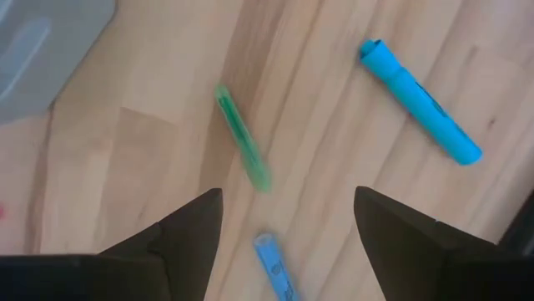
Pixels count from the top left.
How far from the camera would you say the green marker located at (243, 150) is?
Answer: 21.1 centimetres
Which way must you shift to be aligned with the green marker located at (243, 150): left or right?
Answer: left
